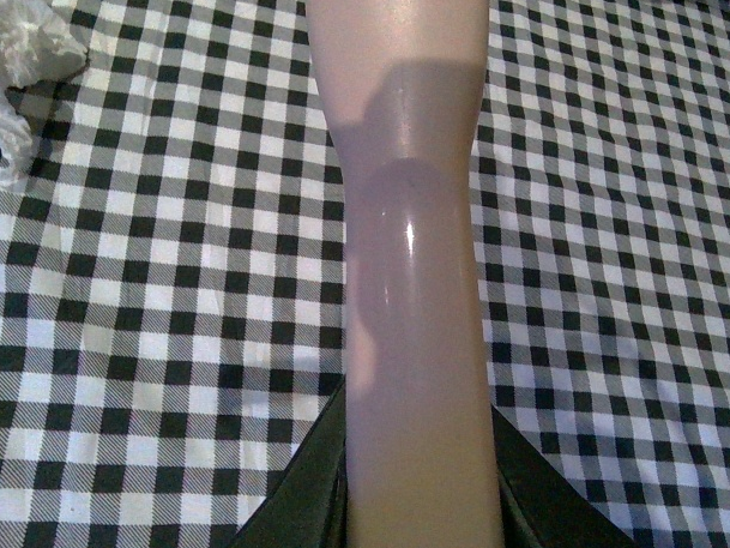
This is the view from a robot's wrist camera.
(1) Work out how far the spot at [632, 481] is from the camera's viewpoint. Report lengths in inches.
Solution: Around 8.9in
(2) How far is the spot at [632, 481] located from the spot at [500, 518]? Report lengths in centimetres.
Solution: Around 20.1cm
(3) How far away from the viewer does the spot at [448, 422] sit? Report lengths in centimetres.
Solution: Around 7.1cm
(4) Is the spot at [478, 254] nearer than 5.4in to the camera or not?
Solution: No
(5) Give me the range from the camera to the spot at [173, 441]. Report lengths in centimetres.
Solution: Around 18.3cm
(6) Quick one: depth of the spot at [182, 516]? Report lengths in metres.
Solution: Around 0.177m
